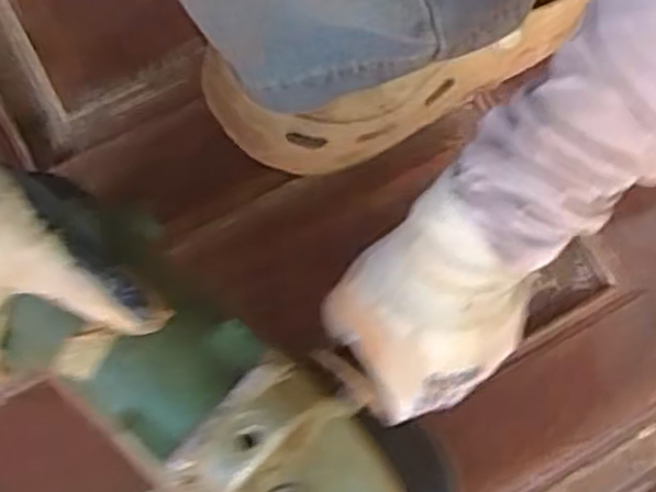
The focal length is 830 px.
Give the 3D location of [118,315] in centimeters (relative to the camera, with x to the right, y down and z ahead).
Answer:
(-9.3, 3.1, 37.5)

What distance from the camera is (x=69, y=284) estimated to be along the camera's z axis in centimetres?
37.7

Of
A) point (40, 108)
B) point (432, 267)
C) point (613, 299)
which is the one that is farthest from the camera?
point (40, 108)

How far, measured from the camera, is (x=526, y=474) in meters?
0.476

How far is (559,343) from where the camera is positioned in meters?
0.496

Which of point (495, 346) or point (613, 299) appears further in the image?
point (613, 299)

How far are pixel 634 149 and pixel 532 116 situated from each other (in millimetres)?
43

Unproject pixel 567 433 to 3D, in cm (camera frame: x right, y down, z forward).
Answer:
(14.1, 11.1, 47.9)

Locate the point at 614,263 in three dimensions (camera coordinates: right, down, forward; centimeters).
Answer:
(18.1, 1.1, 51.6)

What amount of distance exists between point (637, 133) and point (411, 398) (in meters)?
0.159

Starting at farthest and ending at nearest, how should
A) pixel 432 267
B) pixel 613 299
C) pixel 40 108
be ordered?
1. pixel 40 108
2. pixel 613 299
3. pixel 432 267

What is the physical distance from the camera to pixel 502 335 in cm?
40.4

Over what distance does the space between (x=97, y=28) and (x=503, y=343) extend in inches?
14.44

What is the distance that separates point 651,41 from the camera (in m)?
0.305

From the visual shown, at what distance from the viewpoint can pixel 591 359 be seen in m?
0.491

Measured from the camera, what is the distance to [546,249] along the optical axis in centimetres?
34.7

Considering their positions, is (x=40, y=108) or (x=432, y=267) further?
(x=40, y=108)

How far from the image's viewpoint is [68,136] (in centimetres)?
57.2

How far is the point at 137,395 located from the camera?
0.375m

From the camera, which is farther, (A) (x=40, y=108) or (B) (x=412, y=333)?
(A) (x=40, y=108)

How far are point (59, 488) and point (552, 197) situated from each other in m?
0.334

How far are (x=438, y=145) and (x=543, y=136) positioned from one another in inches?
8.65

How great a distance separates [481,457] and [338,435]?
0.390ft
